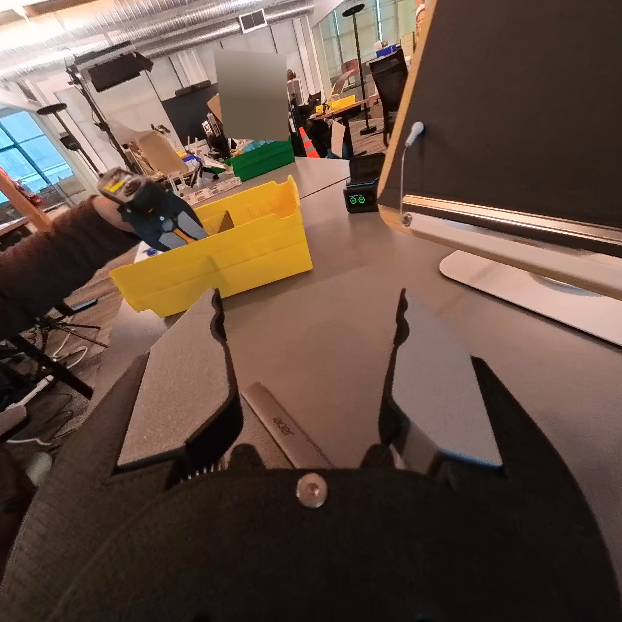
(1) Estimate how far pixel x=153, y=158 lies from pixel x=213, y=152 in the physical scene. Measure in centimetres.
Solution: 361.0 cm
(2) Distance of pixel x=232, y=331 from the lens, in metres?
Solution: 0.351 m
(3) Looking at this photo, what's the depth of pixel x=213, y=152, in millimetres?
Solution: 4585 mm
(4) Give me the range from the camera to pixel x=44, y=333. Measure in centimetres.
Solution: 175.3 cm
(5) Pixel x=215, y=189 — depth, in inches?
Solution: 48.6 in
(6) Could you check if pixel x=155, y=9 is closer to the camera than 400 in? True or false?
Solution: true
